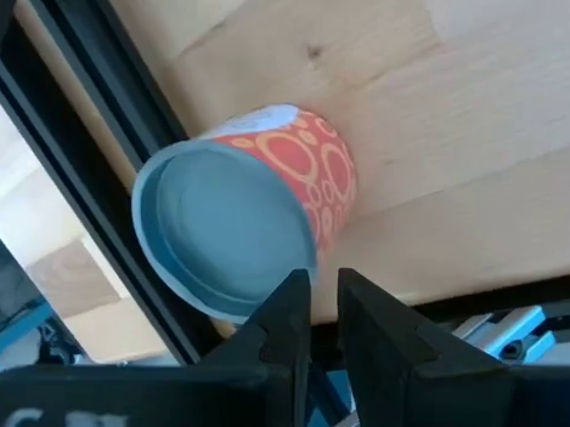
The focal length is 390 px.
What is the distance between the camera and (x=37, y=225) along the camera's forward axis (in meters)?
0.277

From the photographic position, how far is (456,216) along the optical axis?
15.8 cm

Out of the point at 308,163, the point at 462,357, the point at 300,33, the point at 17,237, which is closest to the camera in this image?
the point at 462,357

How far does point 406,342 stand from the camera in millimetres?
65

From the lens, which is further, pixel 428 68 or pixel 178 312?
pixel 178 312

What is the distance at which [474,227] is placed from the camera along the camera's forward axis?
0.513 feet

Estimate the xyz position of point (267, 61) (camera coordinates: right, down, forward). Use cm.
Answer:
(-0.7, -6.3, 16.4)

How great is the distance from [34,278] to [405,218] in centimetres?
29.2

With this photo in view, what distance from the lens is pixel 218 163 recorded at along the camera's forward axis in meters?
0.125

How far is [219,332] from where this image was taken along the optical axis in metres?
0.243

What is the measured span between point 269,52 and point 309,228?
0.278 ft

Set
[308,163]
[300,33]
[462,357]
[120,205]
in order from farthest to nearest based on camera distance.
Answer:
[120,205]
[300,33]
[308,163]
[462,357]

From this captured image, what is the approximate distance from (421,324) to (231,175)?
75 mm

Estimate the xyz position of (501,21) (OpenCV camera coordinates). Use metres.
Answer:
(0.070, -0.062, 0.127)

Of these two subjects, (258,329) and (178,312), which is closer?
(258,329)

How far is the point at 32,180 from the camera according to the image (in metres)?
0.259

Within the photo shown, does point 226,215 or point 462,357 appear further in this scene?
point 226,215

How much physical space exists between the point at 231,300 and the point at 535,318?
0.392 feet

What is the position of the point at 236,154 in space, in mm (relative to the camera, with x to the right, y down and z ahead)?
(-14, -17, 112)

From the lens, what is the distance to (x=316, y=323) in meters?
0.212

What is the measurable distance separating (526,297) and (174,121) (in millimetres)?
171

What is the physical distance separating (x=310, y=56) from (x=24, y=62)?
0.478 ft

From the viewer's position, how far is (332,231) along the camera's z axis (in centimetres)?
13.5
